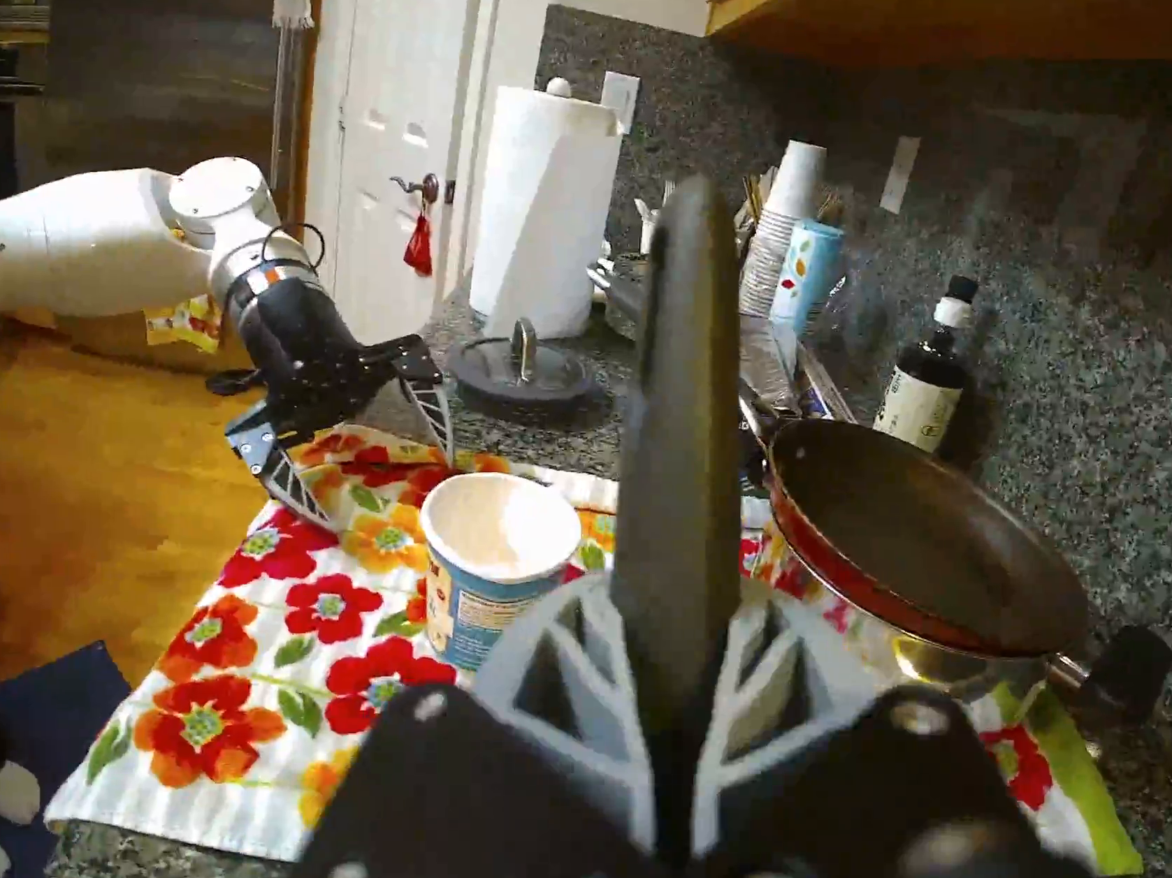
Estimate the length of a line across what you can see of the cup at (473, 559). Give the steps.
Physical size: about 9.4 cm
Endpoints: (428, 606), (545, 486)
Size in the image = sqrt((545 - 428)^2 + (606 - 486)^2) = 168 px
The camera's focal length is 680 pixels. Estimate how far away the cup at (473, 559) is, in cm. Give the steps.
Distance from the camera = focal length * physical size / size in the image = 680 * 9.4 / 168 = 38.0 cm
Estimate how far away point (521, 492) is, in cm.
40.9
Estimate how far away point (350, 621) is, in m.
0.384
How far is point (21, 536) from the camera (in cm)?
142.5
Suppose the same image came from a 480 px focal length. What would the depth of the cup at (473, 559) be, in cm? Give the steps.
Distance from the camera = focal length * physical size / size in the image = 480 * 9.4 / 168 = 26.9 cm
